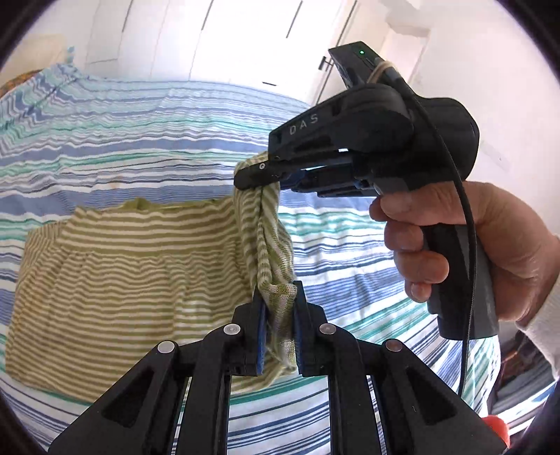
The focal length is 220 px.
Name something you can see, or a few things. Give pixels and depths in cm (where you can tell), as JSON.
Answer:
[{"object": "bunched strip", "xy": [268, 238]}, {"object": "striped bedspread", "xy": [140, 140], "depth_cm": 40.9}]

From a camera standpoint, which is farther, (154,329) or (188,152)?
(188,152)

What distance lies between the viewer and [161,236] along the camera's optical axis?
25.1 cm

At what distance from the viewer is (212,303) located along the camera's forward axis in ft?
0.709

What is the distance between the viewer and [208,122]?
1.870 ft

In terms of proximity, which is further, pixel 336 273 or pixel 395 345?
pixel 336 273

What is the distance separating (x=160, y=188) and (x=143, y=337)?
0.787 ft

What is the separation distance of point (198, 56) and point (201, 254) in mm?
2103

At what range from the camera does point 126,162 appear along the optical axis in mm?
337

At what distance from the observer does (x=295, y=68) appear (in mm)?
1743

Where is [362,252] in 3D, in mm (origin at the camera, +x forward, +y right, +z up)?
(348, 145, -37)

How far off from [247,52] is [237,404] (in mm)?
2305

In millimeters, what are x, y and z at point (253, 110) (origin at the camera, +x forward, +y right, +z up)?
(790, -99, 498)

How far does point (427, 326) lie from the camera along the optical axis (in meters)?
0.265

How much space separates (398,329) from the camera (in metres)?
0.252

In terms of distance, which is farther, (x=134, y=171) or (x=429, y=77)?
(x=429, y=77)

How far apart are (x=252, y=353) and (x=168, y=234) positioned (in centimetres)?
23.2

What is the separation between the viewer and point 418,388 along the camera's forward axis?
0.043 m
